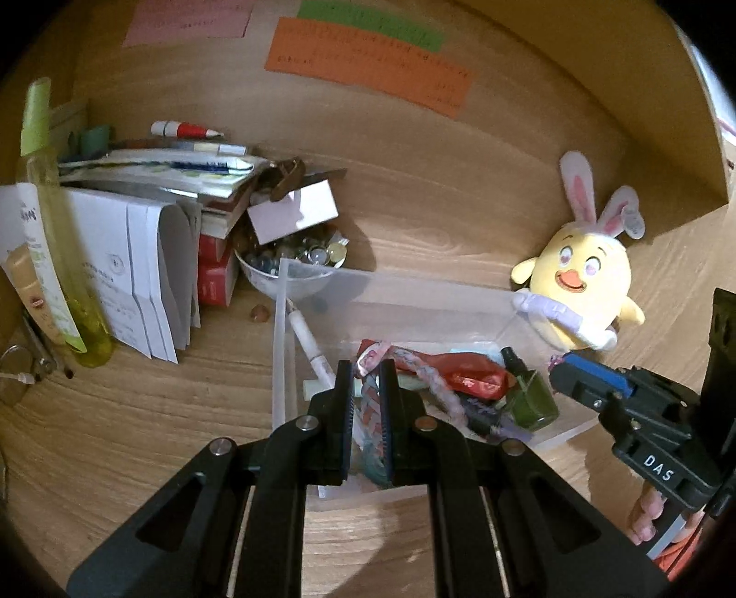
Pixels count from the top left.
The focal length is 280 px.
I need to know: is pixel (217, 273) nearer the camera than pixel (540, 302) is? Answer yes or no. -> Yes
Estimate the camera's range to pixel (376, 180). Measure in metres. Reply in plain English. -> The image puts pixel (376, 180) at a depth of 0.291 metres.
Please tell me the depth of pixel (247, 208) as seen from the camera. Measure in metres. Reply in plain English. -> From the lens, pixel (247, 208) is about 0.223 metres away.
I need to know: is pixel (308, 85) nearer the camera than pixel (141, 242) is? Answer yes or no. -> No
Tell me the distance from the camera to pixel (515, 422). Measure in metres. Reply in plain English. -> In camera coordinates, pixel (515, 422) has a depth of 0.207 metres.
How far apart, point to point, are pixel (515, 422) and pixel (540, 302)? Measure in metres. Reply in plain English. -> A straight line from pixel (515, 422) to pixel (540, 302) would be 0.174 metres long.
